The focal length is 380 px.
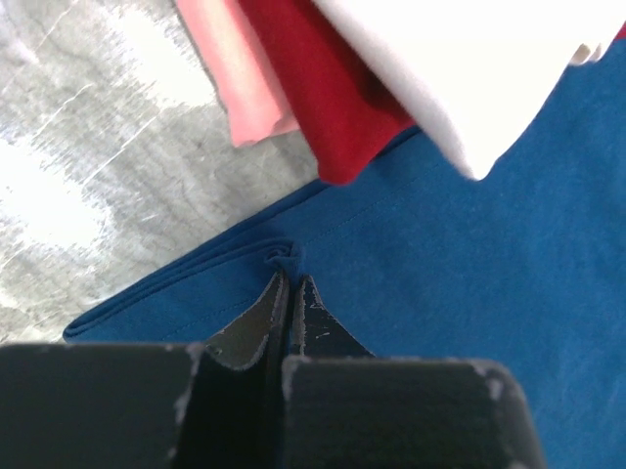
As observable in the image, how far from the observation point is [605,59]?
19.7 cm

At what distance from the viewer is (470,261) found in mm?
203

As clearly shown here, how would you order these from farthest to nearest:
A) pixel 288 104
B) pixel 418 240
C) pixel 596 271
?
pixel 596 271 > pixel 418 240 > pixel 288 104

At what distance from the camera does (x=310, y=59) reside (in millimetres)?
107

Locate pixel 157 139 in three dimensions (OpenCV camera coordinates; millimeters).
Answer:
(-59, -38, 147)

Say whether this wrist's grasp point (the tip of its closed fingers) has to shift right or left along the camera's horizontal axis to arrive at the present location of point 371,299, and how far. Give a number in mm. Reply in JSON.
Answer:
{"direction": "right", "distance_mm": 36}

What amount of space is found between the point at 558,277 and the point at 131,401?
0.830 ft

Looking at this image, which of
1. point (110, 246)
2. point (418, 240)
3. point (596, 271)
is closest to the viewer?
point (110, 246)

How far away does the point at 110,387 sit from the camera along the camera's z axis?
32 millimetres

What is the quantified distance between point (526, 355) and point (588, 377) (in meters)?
0.063

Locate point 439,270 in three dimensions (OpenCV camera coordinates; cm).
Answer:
(6.7, 1.7, 19.9)

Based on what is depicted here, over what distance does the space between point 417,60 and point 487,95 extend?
2.3 cm

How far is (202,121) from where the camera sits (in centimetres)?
15.0

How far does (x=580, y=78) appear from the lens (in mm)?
195

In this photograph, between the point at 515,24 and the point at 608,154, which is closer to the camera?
the point at 515,24

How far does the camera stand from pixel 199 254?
16.2cm

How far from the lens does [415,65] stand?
0.102 metres

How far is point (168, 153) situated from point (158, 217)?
2.6cm

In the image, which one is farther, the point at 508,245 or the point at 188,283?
the point at 508,245

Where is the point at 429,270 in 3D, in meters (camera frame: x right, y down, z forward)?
(0.061, 0.017, 0.197)

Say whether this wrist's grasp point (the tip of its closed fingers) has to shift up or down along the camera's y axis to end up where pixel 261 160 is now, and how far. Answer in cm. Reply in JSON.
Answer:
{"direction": "up", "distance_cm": 5.0}

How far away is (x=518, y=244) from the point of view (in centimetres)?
21.0

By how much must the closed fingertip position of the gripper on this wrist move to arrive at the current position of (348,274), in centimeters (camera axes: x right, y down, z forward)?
(2.4, 0.0, 3.6)

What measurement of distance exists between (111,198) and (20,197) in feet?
0.101

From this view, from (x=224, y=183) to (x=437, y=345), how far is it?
14.5 cm

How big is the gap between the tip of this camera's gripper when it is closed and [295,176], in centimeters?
4.7
